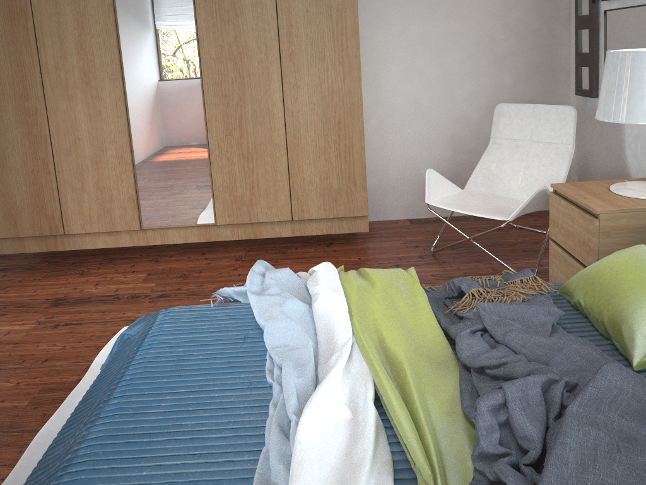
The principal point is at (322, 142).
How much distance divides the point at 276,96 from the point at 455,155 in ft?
4.52

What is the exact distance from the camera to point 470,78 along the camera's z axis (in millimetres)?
3638

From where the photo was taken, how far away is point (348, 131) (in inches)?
122

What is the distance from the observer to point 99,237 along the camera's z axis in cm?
322

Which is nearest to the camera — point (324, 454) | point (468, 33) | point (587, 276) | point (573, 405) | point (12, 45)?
point (573, 405)

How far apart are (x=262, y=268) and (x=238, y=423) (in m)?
0.73

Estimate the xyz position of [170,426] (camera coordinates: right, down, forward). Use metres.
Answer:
(-0.37, 0.69, 1.34)

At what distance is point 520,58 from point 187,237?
2397mm

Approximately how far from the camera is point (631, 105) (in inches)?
83.6

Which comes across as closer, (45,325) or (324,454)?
(324,454)

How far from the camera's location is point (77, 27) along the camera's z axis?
9.80ft

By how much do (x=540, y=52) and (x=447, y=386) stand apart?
282 centimetres

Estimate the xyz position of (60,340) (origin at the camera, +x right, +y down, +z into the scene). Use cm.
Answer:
(-115, 87, 241)

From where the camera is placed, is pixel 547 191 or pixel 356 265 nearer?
pixel 547 191

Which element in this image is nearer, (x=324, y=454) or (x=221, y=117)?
(x=324, y=454)

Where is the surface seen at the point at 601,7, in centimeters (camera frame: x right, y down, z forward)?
(162, -78, 319)

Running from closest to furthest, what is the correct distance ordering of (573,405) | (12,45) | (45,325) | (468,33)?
(573,405), (45,325), (12,45), (468,33)

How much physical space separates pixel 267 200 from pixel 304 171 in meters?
0.27

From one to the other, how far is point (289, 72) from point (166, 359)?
176 cm

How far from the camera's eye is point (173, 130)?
122 inches

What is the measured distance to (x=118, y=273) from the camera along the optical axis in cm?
315

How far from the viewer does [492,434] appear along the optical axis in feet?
3.33

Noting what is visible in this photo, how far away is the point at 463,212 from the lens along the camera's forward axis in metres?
2.82
